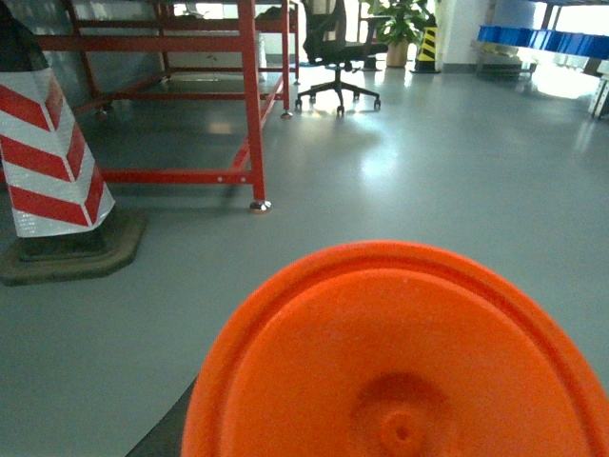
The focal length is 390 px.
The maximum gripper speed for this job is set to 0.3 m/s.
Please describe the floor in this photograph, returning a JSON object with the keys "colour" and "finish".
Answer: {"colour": "grey", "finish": "smooth and slightly glossy"}
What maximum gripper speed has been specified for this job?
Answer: 0.3 m/s
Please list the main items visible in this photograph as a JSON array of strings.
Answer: ["round orange object", "striped traffic cone", "red metal frame", "black office chair", "potted plant", "yellow-and-black striped cone", "blue bins"]
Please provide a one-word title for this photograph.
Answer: Workshop
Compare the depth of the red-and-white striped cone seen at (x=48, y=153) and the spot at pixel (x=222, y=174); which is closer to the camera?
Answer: The red-and-white striped cone seen at (x=48, y=153).
